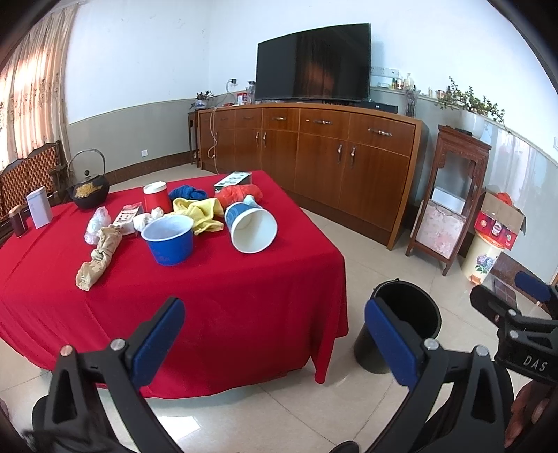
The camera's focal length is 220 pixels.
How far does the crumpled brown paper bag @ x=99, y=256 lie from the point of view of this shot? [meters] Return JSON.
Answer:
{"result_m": 0.277}
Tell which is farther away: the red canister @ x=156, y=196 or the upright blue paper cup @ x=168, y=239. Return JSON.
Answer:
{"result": "red canister"}
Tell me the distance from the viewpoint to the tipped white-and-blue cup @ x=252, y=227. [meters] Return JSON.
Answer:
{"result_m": 0.336}
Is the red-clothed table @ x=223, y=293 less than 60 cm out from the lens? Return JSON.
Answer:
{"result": true}
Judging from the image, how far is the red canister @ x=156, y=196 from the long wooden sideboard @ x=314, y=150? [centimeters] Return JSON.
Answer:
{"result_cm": 115.3}
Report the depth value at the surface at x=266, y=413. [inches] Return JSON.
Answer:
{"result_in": 17.8}
